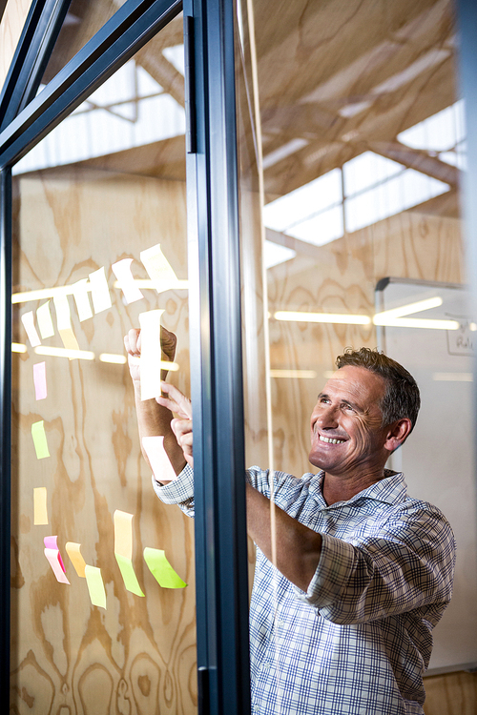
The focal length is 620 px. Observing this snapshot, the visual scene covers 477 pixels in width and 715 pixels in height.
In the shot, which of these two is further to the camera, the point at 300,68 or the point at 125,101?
the point at 125,101

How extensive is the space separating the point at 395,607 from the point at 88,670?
2.60 ft

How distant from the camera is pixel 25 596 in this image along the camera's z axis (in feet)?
5.47

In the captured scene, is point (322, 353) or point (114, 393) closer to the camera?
point (322, 353)

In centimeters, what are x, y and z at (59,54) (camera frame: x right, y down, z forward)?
(-45, -76, 157)

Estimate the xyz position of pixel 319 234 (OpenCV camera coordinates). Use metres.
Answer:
(0.13, -0.20, 1.03)

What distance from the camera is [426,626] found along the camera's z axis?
0.83 metres

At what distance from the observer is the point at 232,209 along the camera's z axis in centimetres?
102

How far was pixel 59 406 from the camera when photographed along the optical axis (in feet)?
4.93

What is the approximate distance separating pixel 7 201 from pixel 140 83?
0.72 meters

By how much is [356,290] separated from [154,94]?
58 centimetres

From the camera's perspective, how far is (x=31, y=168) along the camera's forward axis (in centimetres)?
168

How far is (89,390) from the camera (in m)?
1.37

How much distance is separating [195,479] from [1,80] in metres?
1.52

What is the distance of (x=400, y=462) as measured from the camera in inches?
35.0

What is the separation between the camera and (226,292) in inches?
39.6

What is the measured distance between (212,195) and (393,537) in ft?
2.02

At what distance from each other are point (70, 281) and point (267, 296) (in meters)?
0.66

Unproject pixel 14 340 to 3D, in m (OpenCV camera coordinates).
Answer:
(-0.63, -0.05, 1.76)

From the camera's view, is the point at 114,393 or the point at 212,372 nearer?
the point at 212,372

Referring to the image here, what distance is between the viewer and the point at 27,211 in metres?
1.72
